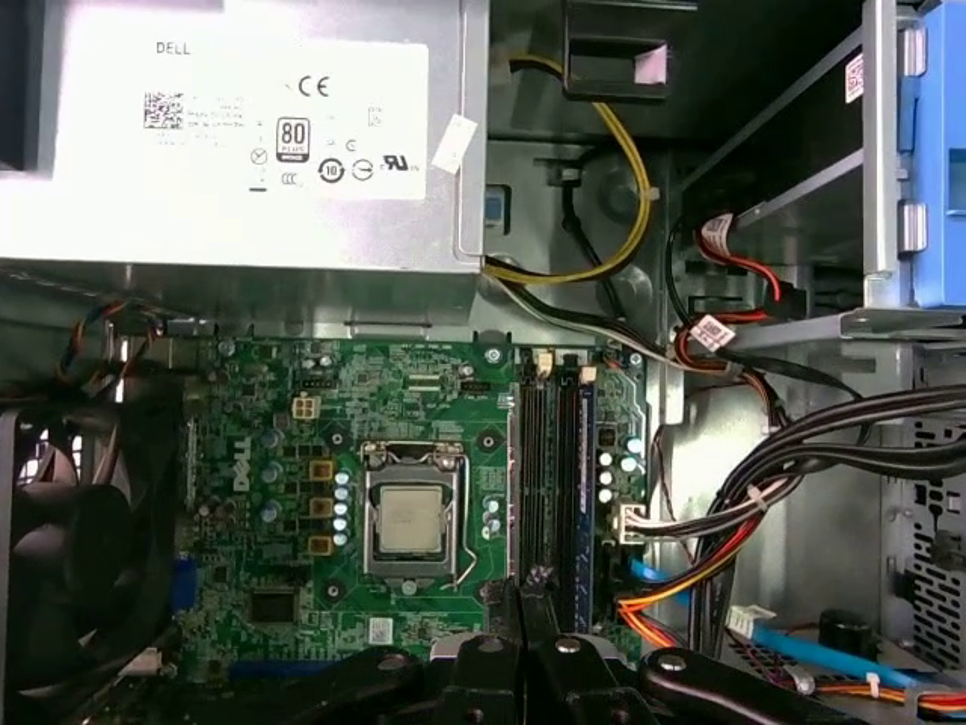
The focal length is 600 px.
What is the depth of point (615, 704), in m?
0.09
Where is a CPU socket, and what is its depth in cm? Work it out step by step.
Location: (414, 479)
Edge pixels: (414, 443), (414, 579)
Size in the image = 579 - 443 = 136 px
True size ≈ 6.6 cm
Depth = focal length × true size / size in the image = 600 × 6.6 / 136 = 29.1 cm
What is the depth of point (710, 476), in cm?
32.5
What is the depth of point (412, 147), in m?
0.16
